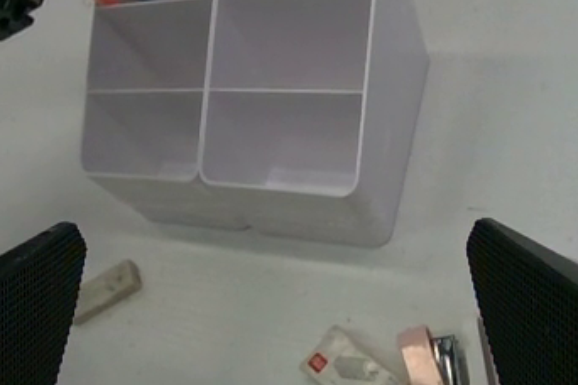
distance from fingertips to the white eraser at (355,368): 21.3 centimeters
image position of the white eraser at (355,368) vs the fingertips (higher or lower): lower
